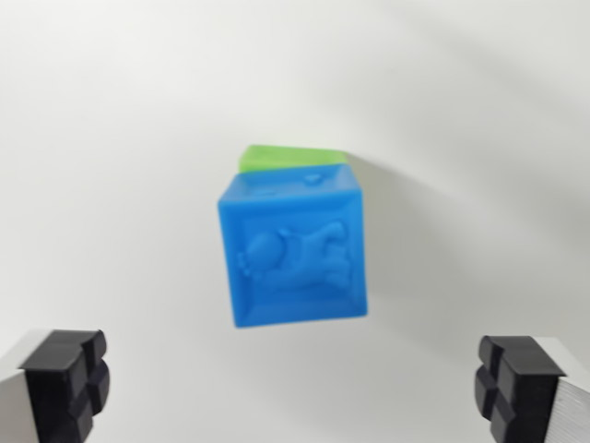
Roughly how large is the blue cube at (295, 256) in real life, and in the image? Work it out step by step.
Actual span ~ 6.8 cm
Endpoints: (287, 169), (301, 321)
Span in the image = sqrt((301 - 287)**2 + (321 - 169)**2) = 153 px
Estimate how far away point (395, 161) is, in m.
0.269
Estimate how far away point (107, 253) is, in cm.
28.4
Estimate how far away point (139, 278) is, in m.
0.288
